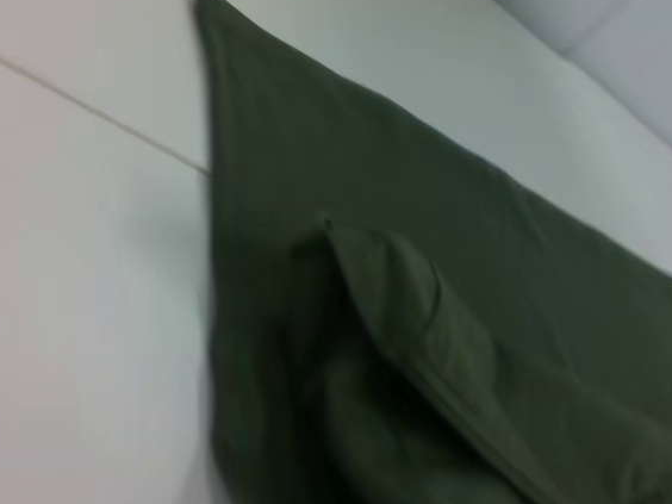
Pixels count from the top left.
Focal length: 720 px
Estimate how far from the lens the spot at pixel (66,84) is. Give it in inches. Around 11.7in.
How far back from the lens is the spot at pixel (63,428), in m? About 0.210m from the camera.
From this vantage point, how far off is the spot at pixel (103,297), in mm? The depth is 247mm.
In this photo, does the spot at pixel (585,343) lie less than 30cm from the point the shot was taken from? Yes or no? no
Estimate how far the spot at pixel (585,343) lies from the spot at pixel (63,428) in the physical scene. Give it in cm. About 35.7cm.
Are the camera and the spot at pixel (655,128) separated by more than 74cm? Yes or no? yes
